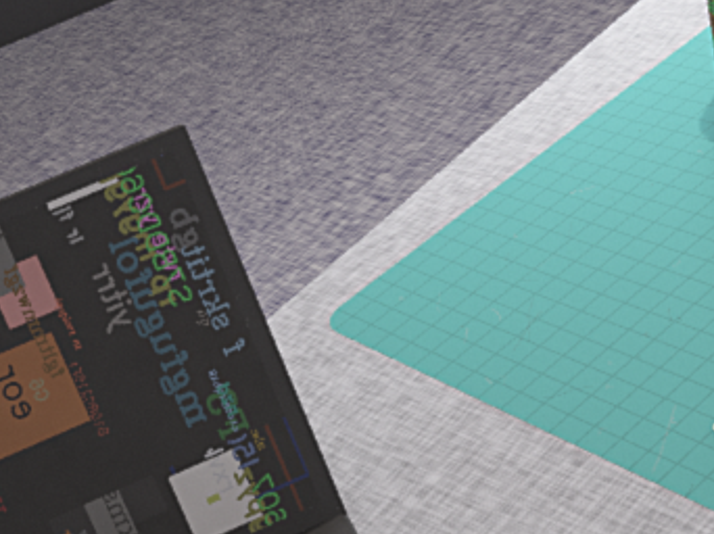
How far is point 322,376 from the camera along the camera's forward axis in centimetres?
76.8

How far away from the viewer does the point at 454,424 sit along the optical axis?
2.324 feet

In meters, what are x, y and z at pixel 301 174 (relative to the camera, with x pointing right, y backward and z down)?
(-0.094, -2.493, -0.157)

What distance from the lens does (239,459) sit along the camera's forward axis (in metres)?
0.648

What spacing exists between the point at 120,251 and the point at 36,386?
6.8cm

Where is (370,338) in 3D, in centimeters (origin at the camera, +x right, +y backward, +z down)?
(0.7, -78.3, 3.8)

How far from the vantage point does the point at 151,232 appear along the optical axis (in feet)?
2.060

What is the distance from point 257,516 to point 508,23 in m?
2.188

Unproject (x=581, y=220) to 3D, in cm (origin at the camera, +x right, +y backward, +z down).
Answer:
(12.4, -82.0, -2.6)

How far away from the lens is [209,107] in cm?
280.2

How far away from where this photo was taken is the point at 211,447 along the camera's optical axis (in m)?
0.645

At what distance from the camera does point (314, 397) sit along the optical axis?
2.478 feet

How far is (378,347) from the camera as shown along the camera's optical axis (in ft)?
2.542

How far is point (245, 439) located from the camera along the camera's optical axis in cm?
64.7
